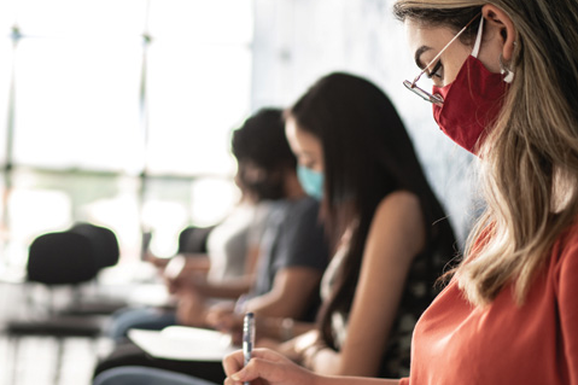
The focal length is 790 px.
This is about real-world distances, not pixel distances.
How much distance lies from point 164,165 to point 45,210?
1101 millimetres

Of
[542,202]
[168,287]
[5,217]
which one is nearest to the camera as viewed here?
[542,202]

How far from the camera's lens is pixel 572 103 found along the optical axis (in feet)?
2.87

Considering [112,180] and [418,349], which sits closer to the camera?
[418,349]

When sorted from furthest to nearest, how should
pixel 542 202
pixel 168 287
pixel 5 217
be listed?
pixel 5 217 > pixel 168 287 > pixel 542 202

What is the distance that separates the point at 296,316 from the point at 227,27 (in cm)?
494

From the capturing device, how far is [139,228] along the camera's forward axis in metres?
6.93

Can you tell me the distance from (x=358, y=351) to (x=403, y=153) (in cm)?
46

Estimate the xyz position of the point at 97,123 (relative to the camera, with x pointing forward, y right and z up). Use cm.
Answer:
(680, -166, 59)

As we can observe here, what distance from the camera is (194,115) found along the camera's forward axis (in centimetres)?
690

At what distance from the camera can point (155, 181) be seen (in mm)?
6922

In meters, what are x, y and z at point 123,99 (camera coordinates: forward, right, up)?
(6.84, -1.44, 0.81)

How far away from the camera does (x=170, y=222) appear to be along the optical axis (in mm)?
6973

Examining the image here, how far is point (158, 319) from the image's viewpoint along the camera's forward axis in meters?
3.05

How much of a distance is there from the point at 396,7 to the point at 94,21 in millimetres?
6162

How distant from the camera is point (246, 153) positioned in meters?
3.16

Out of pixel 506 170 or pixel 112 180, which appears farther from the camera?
pixel 112 180

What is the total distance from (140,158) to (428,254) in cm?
548

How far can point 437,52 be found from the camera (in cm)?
103

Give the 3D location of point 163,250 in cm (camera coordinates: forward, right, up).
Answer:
(690, -110, -51)

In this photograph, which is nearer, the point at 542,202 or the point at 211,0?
the point at 542,202

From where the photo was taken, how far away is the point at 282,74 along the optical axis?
5.87 m

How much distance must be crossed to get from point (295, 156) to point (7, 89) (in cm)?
441
